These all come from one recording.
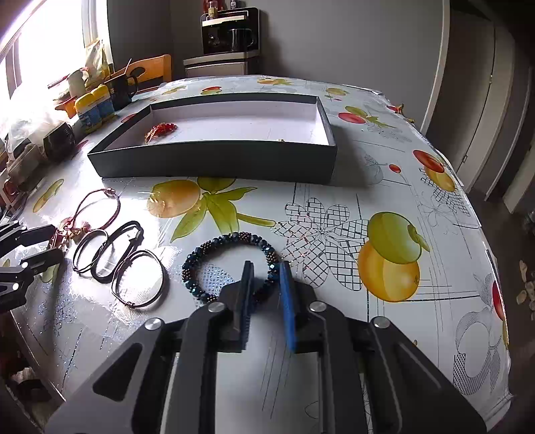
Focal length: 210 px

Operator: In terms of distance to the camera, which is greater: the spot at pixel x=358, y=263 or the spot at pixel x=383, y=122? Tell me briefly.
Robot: The spot at pixel x=383, y=122.
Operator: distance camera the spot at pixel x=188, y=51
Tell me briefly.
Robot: 107.1 centimeters from the camera.
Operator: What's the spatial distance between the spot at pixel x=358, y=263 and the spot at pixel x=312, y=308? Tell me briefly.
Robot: Somewhere around 7.3 centimeters.
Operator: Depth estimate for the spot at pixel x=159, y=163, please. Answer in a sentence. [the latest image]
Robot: It's roughly 18.6 centimeters from the lens.
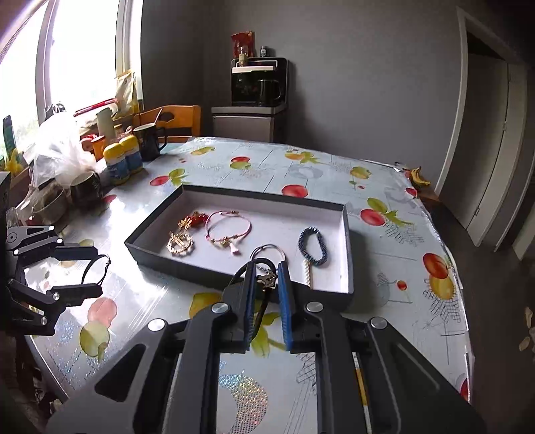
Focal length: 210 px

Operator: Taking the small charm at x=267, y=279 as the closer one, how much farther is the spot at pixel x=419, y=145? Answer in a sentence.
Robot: My estimate is 97.1 centimeters.
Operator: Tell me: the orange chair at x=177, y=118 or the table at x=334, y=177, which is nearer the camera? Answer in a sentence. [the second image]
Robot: The table is nearer.
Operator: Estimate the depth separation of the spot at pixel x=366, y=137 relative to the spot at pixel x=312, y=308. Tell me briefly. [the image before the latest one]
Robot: 18.5 centimeters.
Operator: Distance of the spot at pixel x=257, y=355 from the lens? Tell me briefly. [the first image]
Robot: Around 9.5 centimeters.
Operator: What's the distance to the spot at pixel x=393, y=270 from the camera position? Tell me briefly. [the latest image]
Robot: Estimated at 25.3 centimeters.
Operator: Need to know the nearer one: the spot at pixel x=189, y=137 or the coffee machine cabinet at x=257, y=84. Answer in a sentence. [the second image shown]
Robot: It looks like the spot at pixel x=189, y=137 is nearer.
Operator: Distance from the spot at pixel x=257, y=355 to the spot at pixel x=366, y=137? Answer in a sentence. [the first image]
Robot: It comes to 29.9 centimeters.
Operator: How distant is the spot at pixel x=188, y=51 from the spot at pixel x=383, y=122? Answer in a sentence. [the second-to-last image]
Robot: It comes to 153.9 centimeters.
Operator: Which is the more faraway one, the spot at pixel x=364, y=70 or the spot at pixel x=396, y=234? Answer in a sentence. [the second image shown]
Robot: The spot at pixel x=364, y=70 sits farther back.
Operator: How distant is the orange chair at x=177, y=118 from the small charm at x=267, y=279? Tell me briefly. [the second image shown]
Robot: Around 90.7 centimeters, point to point.
